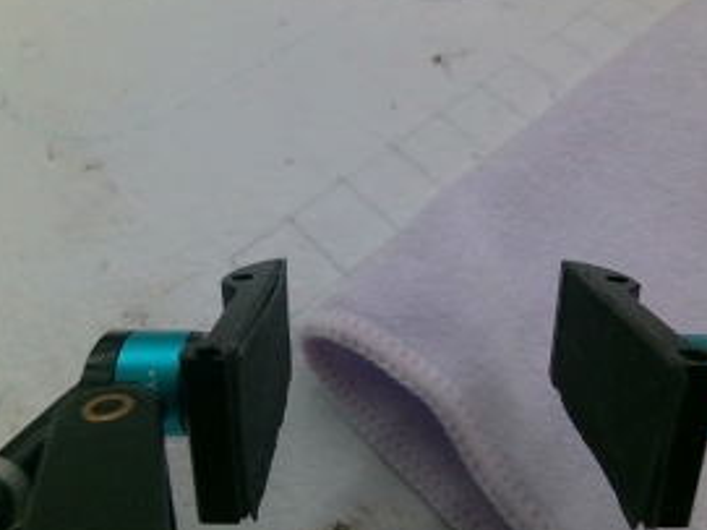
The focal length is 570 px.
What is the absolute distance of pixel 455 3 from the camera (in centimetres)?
20.5

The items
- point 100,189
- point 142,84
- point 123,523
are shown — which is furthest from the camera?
point 142,84

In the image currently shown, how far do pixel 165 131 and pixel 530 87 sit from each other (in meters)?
0.115

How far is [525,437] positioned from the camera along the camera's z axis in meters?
0.102

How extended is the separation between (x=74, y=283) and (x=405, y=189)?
0.298 feet

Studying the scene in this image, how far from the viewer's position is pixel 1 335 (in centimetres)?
13.8

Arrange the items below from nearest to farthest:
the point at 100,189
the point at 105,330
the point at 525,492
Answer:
the point at 525,492 → the point at 105,330 → the point at 100,189

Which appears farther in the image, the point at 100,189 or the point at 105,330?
the point at 100,189

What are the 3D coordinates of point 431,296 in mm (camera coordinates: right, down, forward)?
(17, 7, 123)

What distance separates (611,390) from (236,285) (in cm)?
5.9

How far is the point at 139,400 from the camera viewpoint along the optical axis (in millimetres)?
68

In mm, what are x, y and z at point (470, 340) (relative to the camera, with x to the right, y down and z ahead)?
(24, 16, 115)

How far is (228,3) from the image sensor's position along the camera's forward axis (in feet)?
0.679

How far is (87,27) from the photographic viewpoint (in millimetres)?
201

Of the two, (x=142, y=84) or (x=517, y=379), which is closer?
(x=517, y=379)

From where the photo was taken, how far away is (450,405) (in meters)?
0.097

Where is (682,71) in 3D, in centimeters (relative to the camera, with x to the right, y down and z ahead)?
(10.8, -6.3, 18.3)

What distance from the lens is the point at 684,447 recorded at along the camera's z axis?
0.225 ft

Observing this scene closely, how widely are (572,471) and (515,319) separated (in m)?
0.035

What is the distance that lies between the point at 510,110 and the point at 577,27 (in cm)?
5.1

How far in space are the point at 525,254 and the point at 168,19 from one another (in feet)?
0.496

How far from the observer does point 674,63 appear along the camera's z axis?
0.185 metres

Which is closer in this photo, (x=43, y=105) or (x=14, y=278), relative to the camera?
(x=14, y=278)
